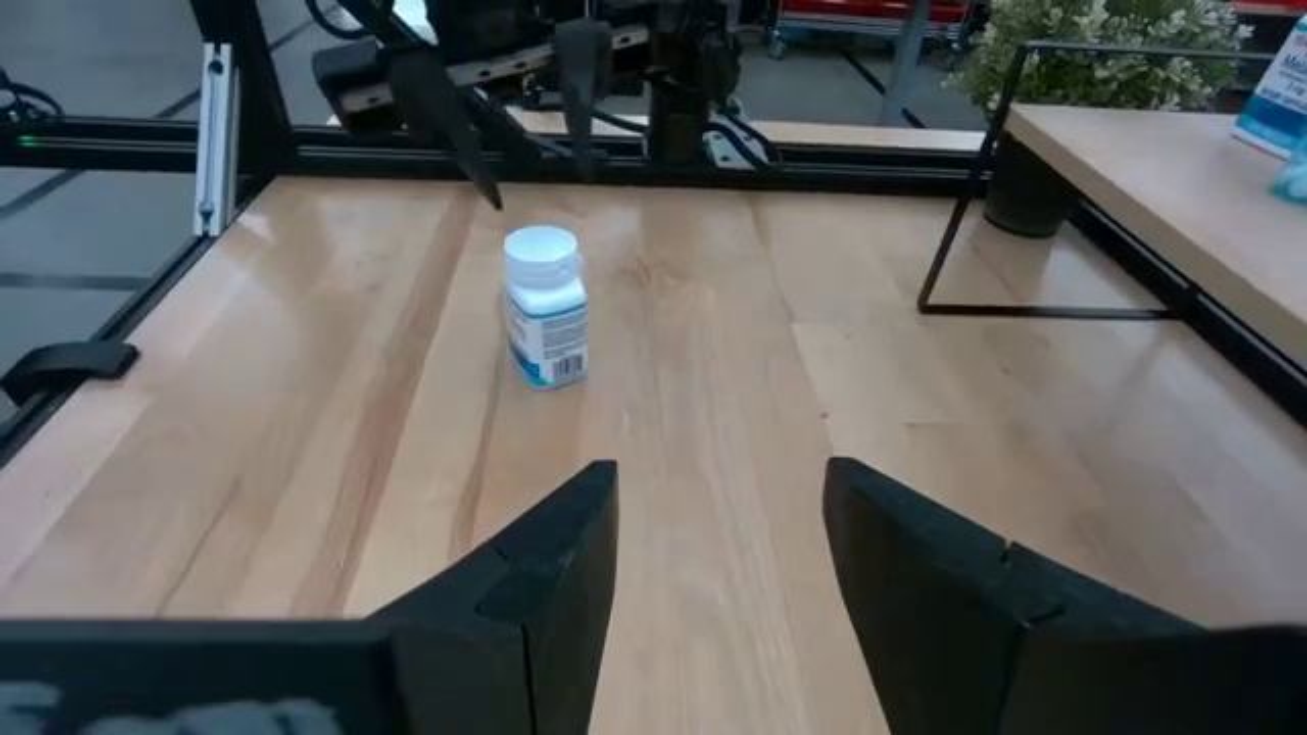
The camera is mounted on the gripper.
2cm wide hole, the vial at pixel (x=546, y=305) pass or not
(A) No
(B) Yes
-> A
